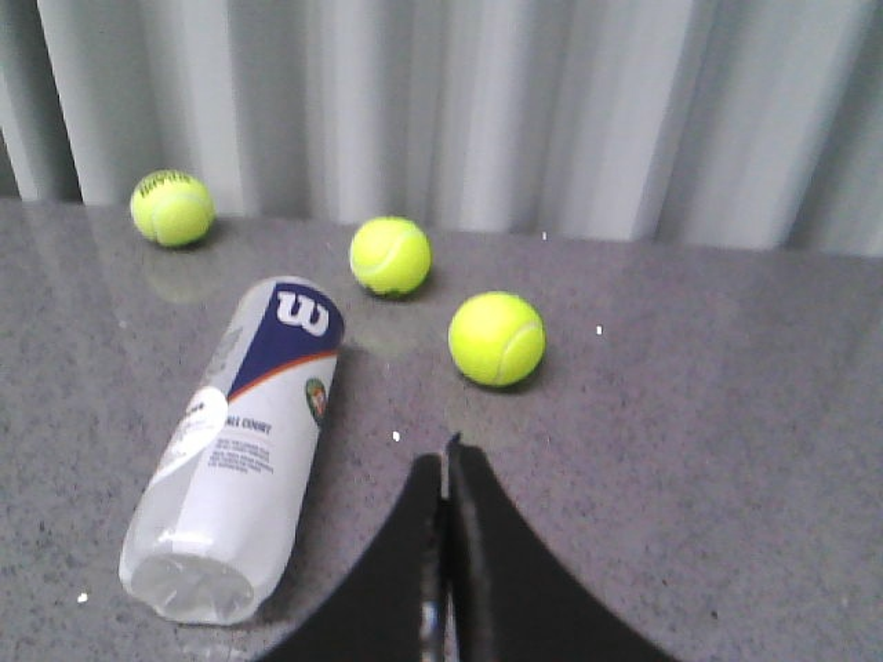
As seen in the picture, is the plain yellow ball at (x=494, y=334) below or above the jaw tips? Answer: In the picture, the plain yellow ball at (x=494, y=334) is above the jaw tips.
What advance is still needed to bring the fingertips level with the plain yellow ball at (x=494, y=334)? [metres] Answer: Looks like 0.322m.
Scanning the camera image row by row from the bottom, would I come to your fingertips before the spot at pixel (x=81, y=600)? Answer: No.
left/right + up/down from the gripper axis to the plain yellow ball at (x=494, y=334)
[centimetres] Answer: Go 3.3cm right and 10.0cm down.
